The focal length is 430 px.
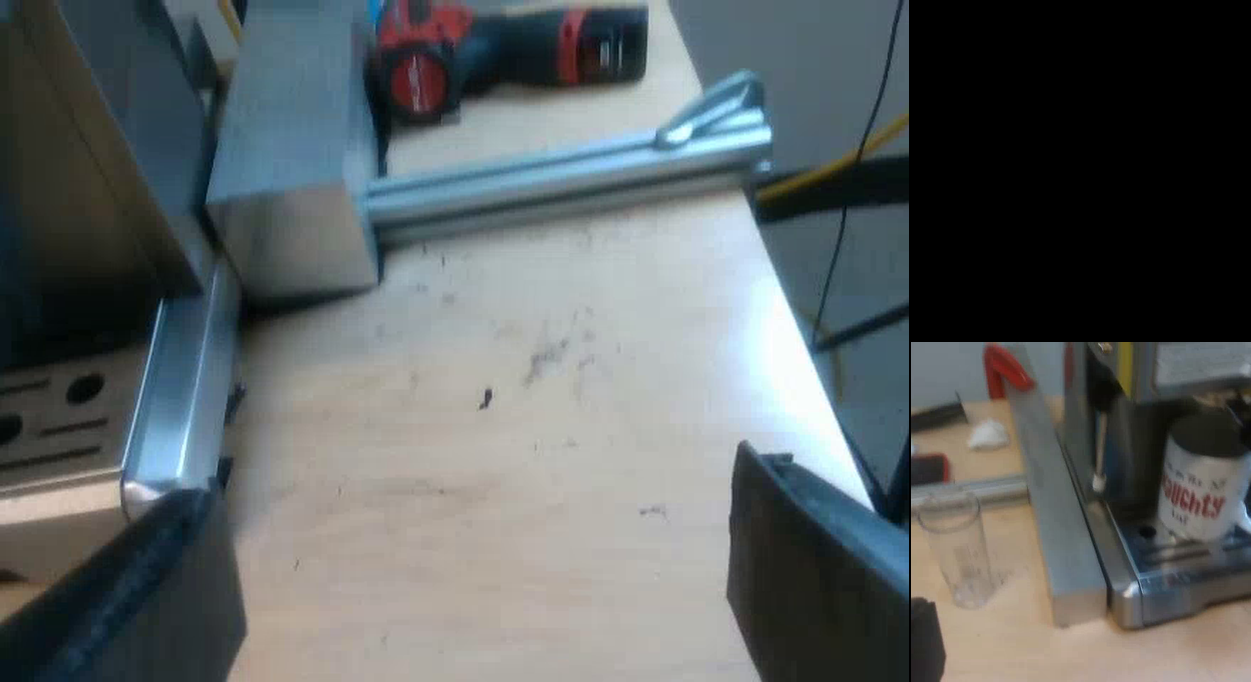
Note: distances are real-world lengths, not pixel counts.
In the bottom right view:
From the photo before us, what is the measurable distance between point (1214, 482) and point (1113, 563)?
0.116 m

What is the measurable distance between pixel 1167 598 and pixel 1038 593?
0.437 ft

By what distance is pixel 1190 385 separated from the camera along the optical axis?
274 mm

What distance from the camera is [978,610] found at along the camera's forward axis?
42.5 centimetres

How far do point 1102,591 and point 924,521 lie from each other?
0.166 m

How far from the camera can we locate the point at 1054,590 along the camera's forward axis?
0.381 metres

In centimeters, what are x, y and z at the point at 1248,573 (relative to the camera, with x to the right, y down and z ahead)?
(15.6, 5.8, 39.9)

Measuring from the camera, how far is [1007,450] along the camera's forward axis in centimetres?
62.4

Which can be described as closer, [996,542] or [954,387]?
[996,542]

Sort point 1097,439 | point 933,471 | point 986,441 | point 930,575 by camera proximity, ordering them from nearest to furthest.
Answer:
point 1097,439 → point 930,575 → point 933,471 → point 986,441

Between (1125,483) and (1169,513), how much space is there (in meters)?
0.063

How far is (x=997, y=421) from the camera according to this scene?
0.681 meters

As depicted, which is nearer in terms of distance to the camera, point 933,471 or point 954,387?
point 933,471

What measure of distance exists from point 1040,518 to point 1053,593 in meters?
0.098

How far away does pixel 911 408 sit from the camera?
28.33 inches

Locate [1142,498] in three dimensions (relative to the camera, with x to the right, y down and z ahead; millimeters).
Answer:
(66, -15, 462)

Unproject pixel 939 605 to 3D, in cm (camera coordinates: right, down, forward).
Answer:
(-14.1, 9.3, 42.9)

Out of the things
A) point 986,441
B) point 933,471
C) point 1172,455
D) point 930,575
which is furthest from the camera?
point 986,441

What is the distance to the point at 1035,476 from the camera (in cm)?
50.3

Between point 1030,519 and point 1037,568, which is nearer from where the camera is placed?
point 1037,568

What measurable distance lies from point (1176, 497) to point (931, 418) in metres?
0.422

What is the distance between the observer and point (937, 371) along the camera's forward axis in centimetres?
74.4

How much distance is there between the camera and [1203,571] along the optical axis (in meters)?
0.392
